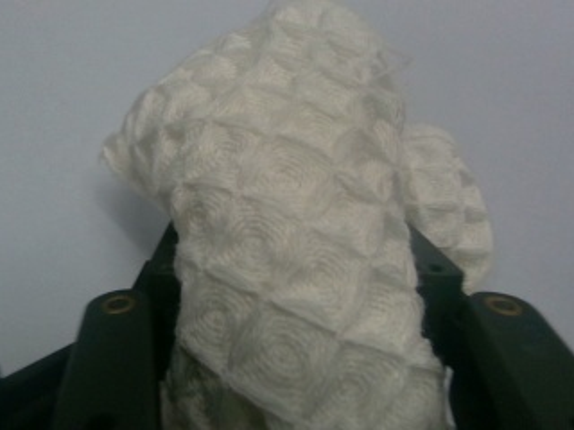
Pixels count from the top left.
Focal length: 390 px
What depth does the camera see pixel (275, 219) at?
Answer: roughly 6.5 cm
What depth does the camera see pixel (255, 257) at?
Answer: roughly 6.4 cm
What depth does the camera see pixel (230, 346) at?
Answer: roughly 6.2 cm
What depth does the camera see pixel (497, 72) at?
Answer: roughly 15.8 cm
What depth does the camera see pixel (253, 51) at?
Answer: roughly 8.3 cm
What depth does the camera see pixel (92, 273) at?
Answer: roughly 11.3 cm
